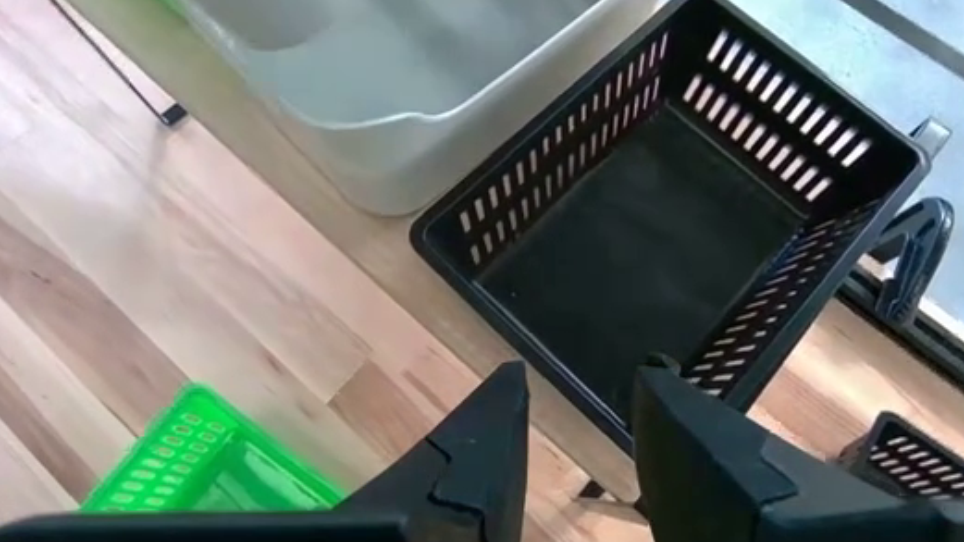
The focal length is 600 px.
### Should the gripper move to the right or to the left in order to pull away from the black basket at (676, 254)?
Left.

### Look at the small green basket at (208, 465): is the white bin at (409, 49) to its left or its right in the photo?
Right.

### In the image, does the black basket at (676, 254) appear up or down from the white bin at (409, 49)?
Down.

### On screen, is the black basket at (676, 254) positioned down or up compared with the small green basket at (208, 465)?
Up.

